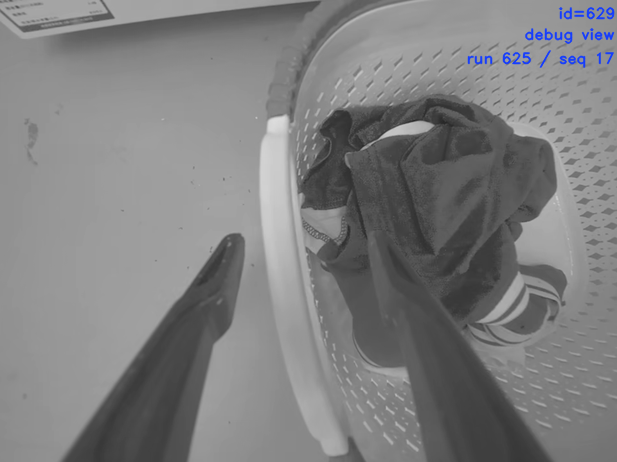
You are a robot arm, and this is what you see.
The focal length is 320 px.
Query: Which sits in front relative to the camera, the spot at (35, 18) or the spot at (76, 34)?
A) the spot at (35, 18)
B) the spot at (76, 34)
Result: A
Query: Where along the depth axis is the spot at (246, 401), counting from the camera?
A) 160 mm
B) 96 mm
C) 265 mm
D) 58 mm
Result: C
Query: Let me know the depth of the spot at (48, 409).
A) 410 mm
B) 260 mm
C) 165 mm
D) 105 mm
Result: B
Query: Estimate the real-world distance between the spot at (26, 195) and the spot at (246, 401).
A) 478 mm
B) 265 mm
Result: B
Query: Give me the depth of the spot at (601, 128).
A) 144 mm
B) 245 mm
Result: B
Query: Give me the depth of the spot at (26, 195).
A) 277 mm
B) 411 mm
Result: A
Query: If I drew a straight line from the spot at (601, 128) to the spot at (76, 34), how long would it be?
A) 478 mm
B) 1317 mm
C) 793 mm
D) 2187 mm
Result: A
